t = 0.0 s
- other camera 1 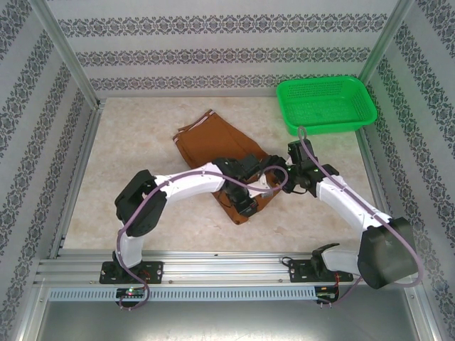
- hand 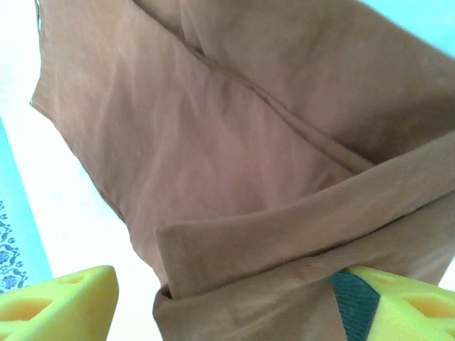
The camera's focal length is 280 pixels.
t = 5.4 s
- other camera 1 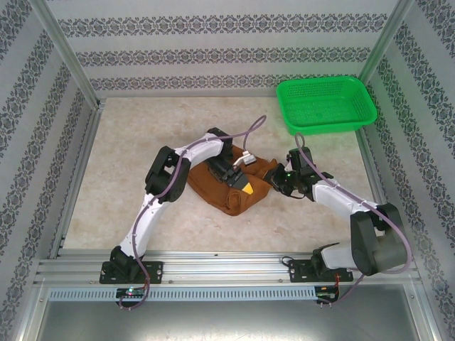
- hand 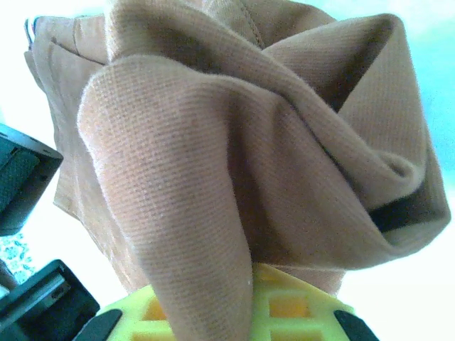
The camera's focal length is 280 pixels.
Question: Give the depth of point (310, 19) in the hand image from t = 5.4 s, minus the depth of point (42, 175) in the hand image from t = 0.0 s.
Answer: -42.5 cm

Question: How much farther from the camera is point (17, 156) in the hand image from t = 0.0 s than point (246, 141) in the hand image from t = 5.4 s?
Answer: 57.1 cm

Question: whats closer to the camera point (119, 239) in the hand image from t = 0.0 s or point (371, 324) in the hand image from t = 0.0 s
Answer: Point (371, 324) in the hand image from t = 0.0 s

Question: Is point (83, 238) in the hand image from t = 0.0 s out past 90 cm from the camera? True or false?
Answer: False

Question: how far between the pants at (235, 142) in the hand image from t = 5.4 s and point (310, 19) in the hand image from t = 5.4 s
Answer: 8.7 cm

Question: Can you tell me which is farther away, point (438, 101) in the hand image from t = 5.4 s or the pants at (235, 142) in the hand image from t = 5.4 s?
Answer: Point (438, 101) in the hand image from t = 5.4 s

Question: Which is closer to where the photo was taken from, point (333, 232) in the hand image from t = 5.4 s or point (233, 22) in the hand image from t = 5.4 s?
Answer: Point (333, 232) in the hand image from t = 5.4 s

